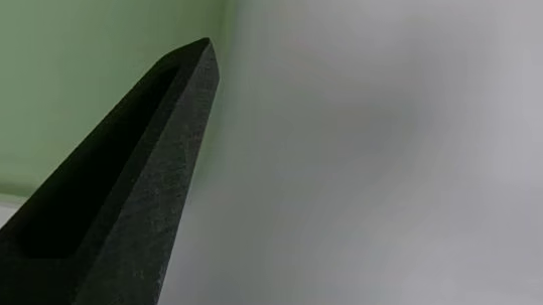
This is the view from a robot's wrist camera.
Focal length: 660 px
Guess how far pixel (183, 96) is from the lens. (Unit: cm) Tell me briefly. Measured from the camera, pixel (183, 96) is 10.6 centimeters away.
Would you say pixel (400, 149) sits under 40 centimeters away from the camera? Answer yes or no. yes
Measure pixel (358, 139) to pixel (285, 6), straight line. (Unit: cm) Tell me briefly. The Euclidean distance from pixel (358, 139) to pixel (285, 6) measures 6.8 centimeters.
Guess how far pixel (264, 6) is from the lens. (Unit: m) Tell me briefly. Along the camera's viewing axis, pixel (264, 6) is 0.294 meters out.
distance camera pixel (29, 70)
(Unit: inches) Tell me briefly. The estimated depth of pixel (29, 70) from the camera is 12.0 inches.
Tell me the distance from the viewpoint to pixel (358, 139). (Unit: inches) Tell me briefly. In this image, the depth of pixel (358, 139) is roughly 11.0 inches.
